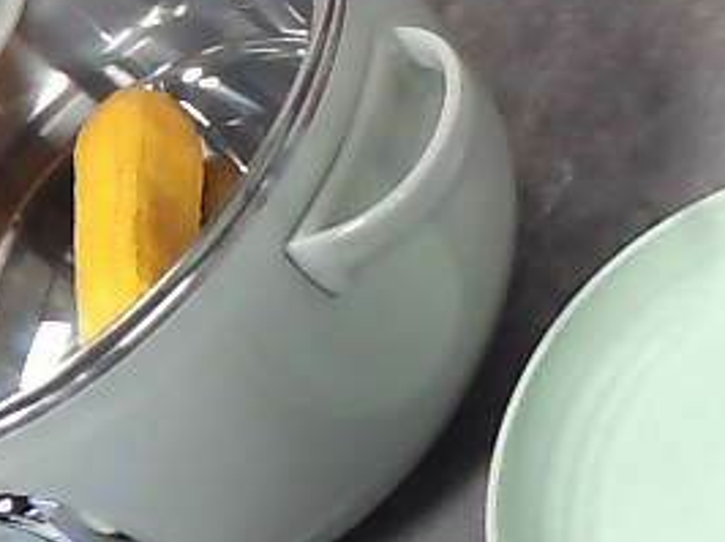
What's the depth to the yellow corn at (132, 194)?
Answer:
Around 0.423 m
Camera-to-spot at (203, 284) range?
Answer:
Around 0.312 m
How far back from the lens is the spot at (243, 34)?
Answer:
Around 0.467 m
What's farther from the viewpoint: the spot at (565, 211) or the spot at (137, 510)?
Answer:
The spot at (565, 211)
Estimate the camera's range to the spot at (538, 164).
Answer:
Around 0.456 m
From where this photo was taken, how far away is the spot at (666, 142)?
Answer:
Around 0.431 m
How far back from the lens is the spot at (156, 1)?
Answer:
Around 0.465 m
